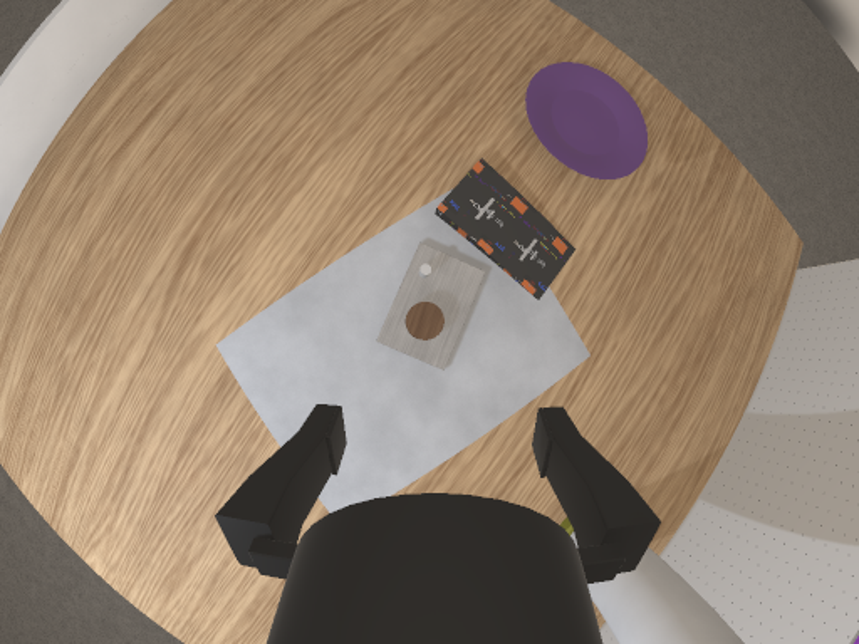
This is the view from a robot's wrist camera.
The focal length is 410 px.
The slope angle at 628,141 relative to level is 21 degrees.
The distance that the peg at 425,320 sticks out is 1.7 cm.
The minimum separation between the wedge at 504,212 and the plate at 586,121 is 6.2 cm.
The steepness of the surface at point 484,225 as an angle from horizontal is 8 degrees.
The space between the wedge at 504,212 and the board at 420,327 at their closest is 1.6 cm.
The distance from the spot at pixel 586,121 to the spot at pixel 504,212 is 17.3 cm.
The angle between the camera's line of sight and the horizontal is 84 degrees.
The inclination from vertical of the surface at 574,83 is 69 degrees.
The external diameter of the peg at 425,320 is 3.6 cm.
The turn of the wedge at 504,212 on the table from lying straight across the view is 39 degrees.
